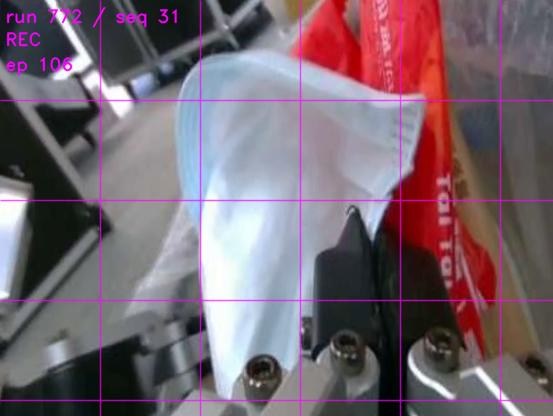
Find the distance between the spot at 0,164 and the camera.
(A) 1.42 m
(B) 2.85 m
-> A
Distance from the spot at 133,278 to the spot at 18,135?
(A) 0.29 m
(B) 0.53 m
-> B
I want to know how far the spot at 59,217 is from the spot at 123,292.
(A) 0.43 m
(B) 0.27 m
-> A
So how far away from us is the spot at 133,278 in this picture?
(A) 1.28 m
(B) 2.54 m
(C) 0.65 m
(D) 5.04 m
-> A
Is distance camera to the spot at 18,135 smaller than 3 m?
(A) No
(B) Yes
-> B
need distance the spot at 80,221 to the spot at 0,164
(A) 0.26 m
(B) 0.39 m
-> A
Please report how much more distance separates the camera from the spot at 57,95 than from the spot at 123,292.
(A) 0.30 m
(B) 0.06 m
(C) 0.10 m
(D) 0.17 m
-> A
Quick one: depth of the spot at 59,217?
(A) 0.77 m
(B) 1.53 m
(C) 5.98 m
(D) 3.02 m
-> B
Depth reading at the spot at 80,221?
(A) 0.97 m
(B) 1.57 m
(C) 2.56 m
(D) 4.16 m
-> B
